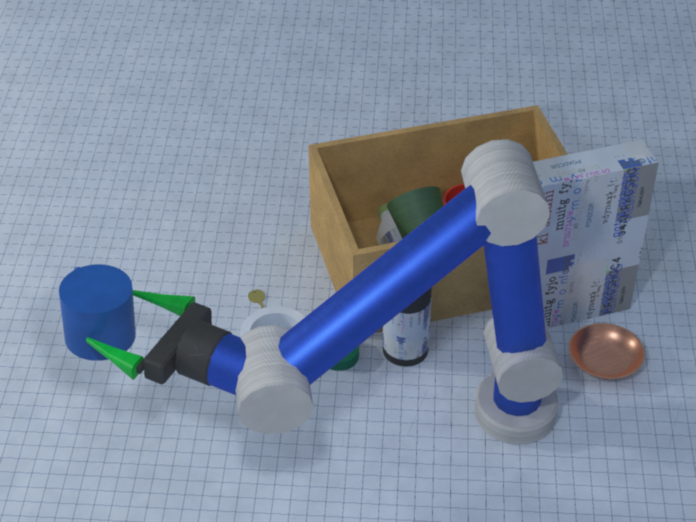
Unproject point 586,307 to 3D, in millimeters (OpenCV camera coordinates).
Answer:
(360, 70, 2110)

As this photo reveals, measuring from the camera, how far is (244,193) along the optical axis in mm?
2346

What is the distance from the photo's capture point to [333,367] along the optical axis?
2053 millimetres

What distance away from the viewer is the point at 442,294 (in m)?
2.094

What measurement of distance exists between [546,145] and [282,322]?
1.653ft

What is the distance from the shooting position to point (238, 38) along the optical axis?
2.675m

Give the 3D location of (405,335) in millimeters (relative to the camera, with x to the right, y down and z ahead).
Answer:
(83, 107, 2015)

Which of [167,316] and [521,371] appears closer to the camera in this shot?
[521,371]

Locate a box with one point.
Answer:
(593, 229)

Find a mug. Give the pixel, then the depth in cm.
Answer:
(97, 309), 170.1 cm

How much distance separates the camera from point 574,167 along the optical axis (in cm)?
193.7

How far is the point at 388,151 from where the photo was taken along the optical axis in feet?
7.246

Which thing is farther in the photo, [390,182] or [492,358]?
[390,182]

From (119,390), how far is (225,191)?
0.459 metres

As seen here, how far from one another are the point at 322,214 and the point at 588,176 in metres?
0.441

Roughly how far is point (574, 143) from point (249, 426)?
1.016 m

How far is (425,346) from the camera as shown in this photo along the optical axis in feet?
6.731

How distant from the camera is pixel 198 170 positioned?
238.9 centimetres
